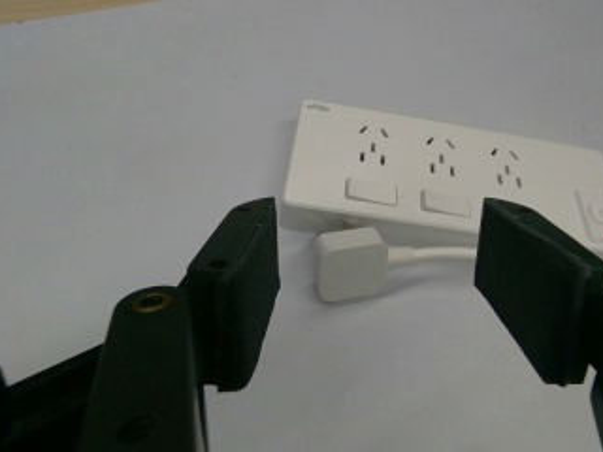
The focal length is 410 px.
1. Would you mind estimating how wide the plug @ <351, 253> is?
Maybe 0.036 m.
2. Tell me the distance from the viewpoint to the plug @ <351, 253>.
Looks like 0.199 m.
